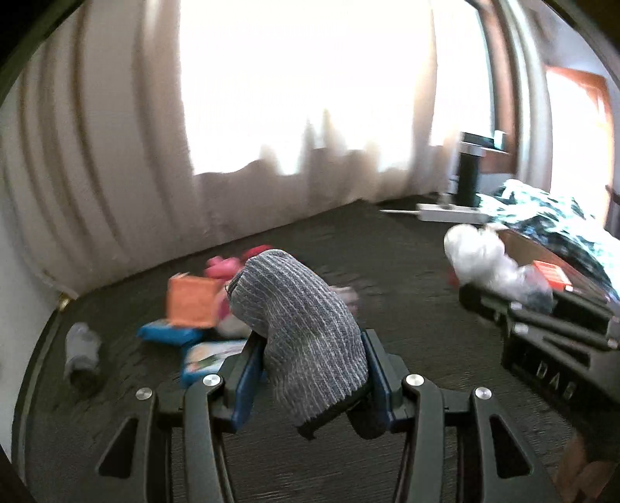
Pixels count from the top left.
- farther from camera: the spot at pixel [383, 193] or the spot at pixel [383, 413]?
- the spot at pixel [383, 193]
- How much deeper does the spot at pixel [186, 372] sit in the image than the spot at pixel [464, 230]? Spell it out.
- five centimetres
- Is the camera closer to the spot at pixel [322, 268] than to the spot at pixel [497, 306]? Yes or no?
- no
- Camera-to-spot at pixel [416, 118] range? Spell it out.
- forty-six centimetres
